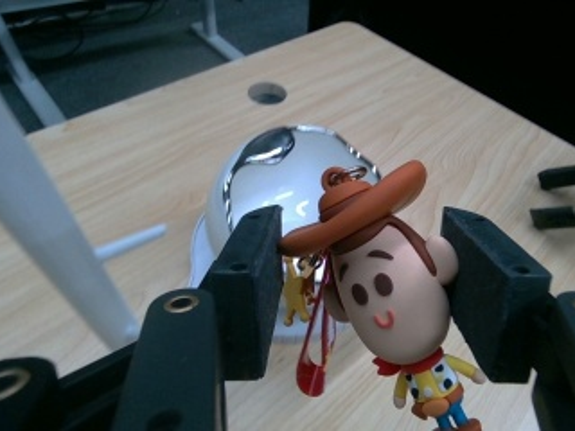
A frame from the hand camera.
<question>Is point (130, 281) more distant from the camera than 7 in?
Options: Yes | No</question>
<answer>Yes</answer>
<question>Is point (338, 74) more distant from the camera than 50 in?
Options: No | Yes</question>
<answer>No</answer>
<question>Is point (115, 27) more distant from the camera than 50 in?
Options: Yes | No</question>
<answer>Yes</answer>
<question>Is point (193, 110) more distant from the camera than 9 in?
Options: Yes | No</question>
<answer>Yes</answer>
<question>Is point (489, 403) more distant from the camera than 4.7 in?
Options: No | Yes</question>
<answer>Yes</answer>
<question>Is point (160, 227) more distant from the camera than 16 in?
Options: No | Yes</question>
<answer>No</answer>
